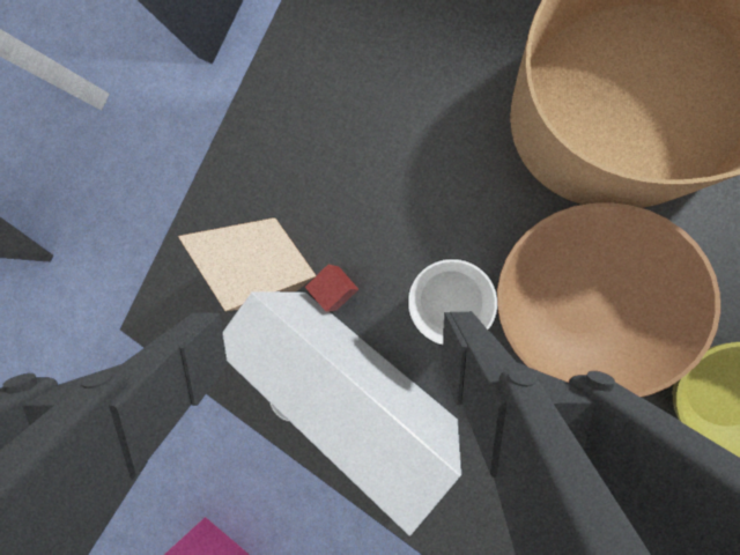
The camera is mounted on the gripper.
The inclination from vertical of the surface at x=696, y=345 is 18°.
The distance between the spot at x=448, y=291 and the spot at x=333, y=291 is 11 centimeters.
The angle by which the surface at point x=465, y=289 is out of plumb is 90°.
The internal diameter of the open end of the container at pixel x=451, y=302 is 6 centimeters.
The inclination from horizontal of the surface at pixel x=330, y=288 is 0°.
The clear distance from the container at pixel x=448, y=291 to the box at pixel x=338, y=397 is 6 centimeters.
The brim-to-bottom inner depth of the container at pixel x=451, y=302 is 7 centimeters.
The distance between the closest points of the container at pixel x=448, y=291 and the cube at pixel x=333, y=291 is 6 centimeters.
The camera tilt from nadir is 13°.
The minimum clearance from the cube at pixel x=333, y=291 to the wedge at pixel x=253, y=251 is 1 centimeter.
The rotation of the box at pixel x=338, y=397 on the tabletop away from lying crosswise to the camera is 38°.
